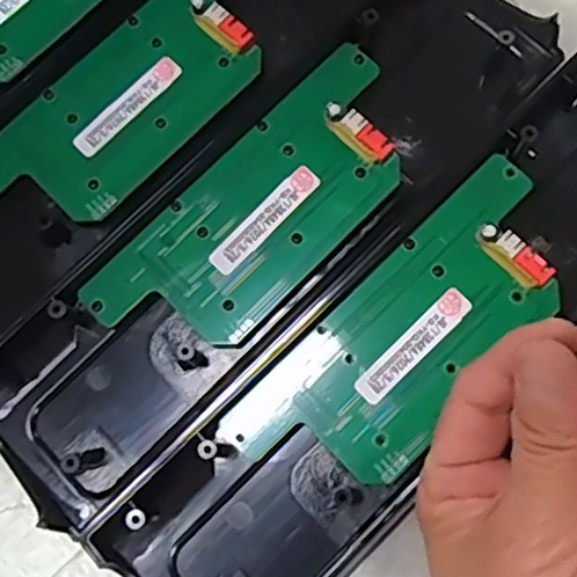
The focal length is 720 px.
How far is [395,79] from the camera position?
0.917 feet

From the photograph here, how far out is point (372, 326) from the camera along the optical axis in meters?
0.250

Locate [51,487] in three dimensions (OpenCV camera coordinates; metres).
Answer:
(-0.080, 0.067, 0.248)

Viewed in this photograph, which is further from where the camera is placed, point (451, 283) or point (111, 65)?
point (111, 65)

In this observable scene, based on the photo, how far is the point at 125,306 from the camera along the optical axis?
258 mm

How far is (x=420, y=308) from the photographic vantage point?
0.821 feet

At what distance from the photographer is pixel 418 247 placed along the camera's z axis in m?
0.254

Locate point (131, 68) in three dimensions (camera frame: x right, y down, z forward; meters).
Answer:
(-0.061, -0.085, 0.274)

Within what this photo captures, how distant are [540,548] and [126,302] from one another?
0.157 meters

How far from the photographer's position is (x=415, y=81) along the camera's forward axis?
0.279 m

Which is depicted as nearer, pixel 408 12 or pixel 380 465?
pixel 380 465

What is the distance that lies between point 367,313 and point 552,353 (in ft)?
0.311

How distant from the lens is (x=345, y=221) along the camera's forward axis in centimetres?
26.1

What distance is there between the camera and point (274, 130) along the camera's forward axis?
0.267 m

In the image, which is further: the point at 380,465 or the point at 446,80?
the point at 446,80

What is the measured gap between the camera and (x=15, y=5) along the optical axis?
0.283 metres

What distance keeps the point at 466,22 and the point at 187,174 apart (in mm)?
126

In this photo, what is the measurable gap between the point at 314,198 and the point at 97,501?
128 mm

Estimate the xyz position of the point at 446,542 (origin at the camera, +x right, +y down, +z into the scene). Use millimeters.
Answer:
(43, 68, 197)

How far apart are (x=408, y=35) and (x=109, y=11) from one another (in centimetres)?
11.9

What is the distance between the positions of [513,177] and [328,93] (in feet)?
0.247
